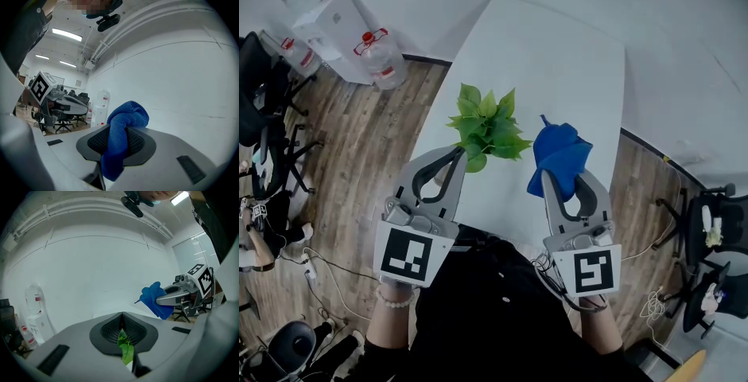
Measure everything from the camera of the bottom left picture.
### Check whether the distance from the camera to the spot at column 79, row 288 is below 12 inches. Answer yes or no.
no

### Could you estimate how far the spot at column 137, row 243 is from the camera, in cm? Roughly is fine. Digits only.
114

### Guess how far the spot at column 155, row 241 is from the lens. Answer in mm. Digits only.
1475

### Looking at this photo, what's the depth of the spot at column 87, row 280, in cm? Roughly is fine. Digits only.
75

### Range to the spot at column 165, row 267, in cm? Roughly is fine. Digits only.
149

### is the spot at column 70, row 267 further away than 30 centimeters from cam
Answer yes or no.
yes

